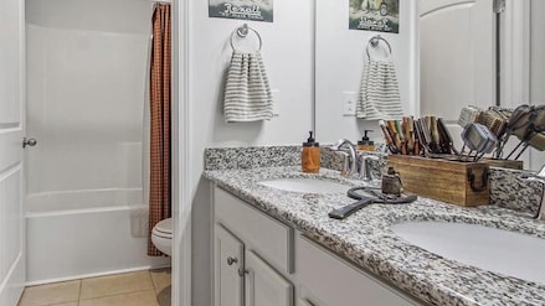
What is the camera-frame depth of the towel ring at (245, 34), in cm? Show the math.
Edges: (229, 40), (262, 40)
Actual span across the line of sight ~ 15.1 cm
Span in pixels = 262 - 229 = 33 px
Focal length ~ 360 px
Distance from the camera = focal length * actual span / span in pixels = 360 * 15.1 / 33 = 164.7 cm
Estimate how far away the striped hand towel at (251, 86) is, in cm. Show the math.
Edges: (247, 52), (247, 122)
Actual span across the line of sight ~ 31.4 cm
Span in pixels = 122 - 52 = 70 px
Distance from the camera = focal length * actual span / span in pixels = 360 * 31.4 / 70 = 161.5 cm
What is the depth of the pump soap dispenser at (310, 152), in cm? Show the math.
Edges: (311, 130), (310, 173)
Actual span across the line of sight ~ 18.3 cm
Span in pixels = sqrt((311 - 310)**2 + (173 - 130)**2) = 43 px
Distance from the camera = focal length * actual span / span in pixels = 360 * 18.3 / 43 = 153.2 cm
